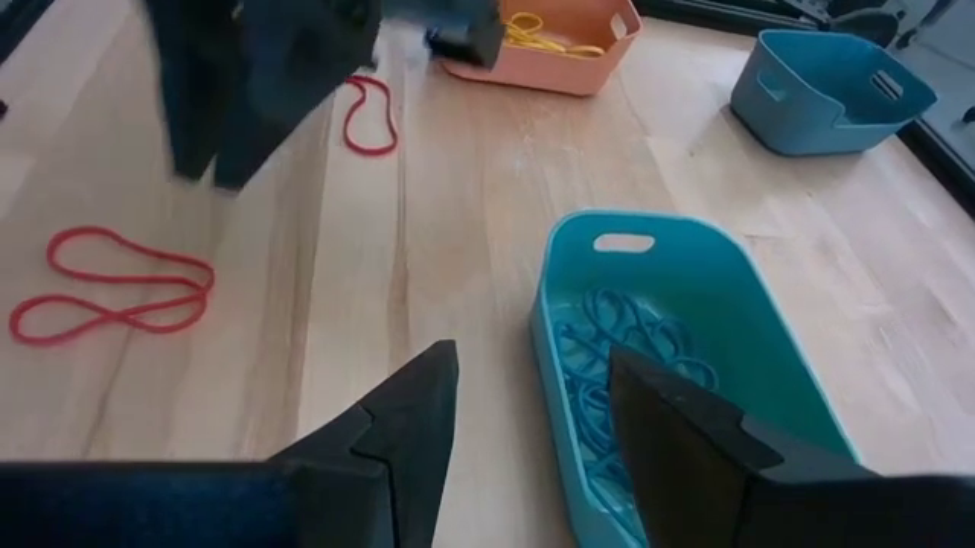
Question: If the photo were flipped vertically, which side would the teal basket at 686,279 be on, left or right? Answer in JSON.
Answer: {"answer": "right"}

Question: Laying a cloth over one half of the frame, left or right, which half leaves the part of the teal basket at 686,279 covered? Answer in JSON.
Answer: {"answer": "right"}

